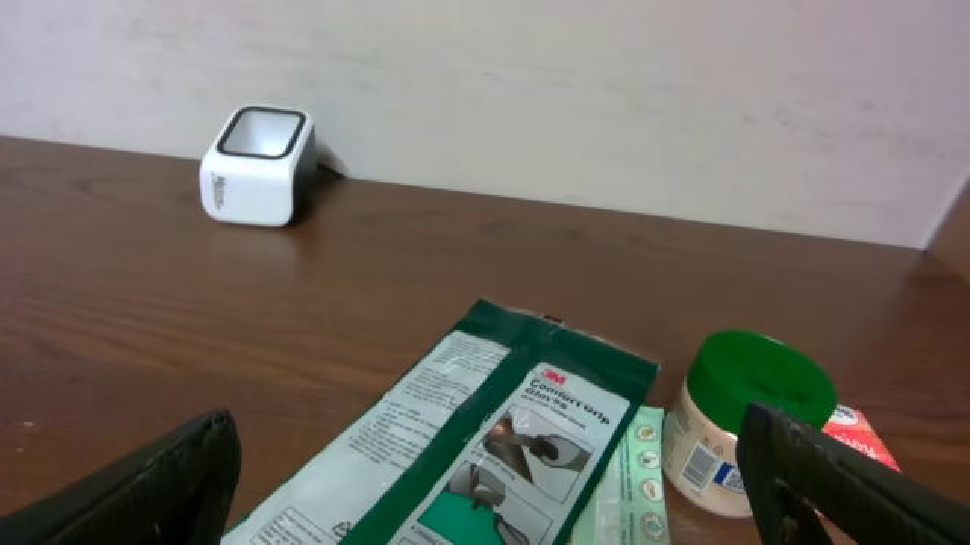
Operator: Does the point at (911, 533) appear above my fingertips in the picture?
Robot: No.
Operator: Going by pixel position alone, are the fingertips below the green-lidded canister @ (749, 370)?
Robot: Yes.
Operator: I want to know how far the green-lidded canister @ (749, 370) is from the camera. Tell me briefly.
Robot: Depth: 250 mm.
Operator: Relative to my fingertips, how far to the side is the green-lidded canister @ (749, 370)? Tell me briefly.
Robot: Maybe 137 mm to the right.
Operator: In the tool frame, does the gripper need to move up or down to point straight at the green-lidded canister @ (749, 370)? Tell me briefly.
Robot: Move down.
